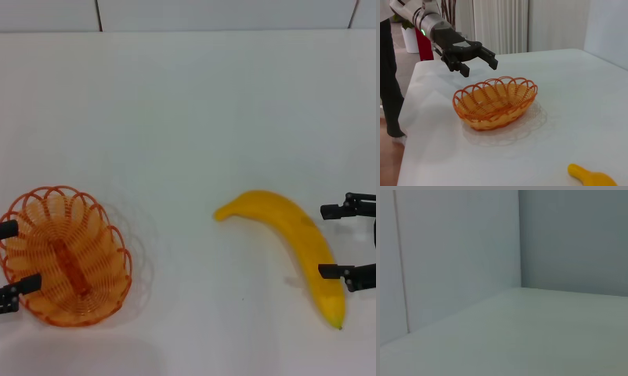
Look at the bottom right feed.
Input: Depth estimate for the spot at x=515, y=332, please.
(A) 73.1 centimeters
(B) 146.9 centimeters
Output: (A) 73.1 centimeters
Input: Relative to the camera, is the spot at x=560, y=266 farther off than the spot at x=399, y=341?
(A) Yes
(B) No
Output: (A) Yes
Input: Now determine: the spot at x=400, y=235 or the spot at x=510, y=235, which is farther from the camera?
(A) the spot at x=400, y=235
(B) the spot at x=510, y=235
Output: (B) the spot at x=510, y=235
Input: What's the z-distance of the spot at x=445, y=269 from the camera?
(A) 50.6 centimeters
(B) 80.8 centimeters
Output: (B) 80.8 centimeters
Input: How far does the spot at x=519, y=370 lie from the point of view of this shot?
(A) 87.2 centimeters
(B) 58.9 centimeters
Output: (B) 58.9 centimeters
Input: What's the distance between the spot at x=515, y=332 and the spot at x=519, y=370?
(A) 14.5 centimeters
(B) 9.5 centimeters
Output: (A) 14.5 centimeters
